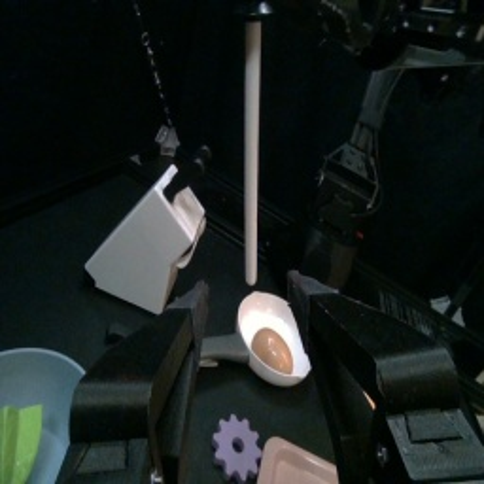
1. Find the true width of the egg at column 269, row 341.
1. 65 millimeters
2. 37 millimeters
2.
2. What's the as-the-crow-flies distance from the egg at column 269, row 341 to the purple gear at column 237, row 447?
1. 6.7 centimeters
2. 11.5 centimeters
2.
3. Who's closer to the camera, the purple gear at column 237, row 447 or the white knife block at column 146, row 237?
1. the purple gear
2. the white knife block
1.
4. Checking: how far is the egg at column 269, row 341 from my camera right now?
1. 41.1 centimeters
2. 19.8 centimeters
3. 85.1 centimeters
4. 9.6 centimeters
1.
